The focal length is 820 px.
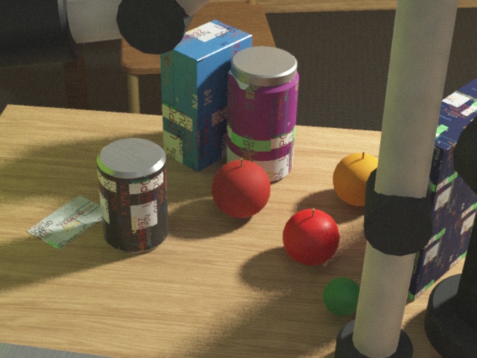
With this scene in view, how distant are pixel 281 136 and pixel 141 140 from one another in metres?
0.18

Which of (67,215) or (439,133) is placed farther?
(67,215)

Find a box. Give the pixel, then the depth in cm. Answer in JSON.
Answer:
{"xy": [199, 93], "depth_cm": 98.1}

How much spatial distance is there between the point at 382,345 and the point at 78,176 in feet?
1.53

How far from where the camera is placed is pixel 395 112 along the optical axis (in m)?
0.61

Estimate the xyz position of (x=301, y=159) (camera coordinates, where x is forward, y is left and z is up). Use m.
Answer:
(1.077, -0.083, 0.026)

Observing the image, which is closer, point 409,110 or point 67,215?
point 409,110

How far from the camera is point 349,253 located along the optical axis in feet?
3.04

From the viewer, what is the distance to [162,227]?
0.92 m

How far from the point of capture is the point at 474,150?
2.331 feet

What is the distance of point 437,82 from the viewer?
0.59m

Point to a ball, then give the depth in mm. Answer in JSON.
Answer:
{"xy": [341, 296], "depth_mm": 820}

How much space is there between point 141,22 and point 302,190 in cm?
43.6

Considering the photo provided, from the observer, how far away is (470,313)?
781 millimetres

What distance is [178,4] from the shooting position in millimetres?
627

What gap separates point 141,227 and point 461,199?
1.114 feet

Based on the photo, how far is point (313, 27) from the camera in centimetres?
351.1

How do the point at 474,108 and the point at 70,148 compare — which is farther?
the point at 70,148

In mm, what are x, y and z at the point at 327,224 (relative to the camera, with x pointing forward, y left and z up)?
(880, -95, -49)
